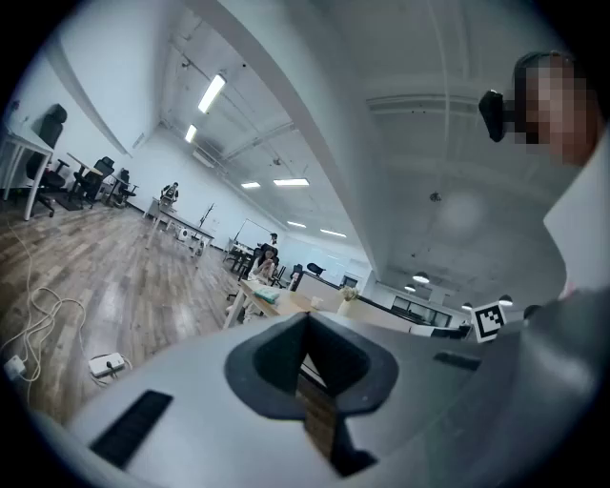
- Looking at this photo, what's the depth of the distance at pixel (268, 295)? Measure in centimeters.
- Roughly 83.2 centimeters.
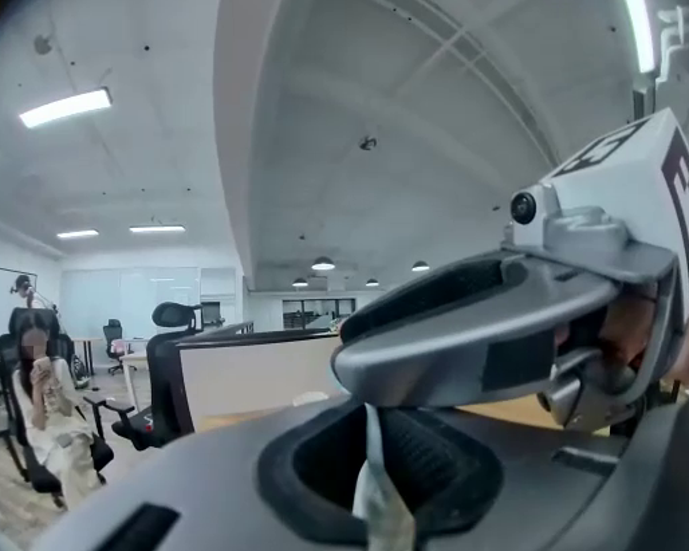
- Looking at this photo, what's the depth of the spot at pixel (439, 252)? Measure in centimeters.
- Roughly 653.7 centimeters.
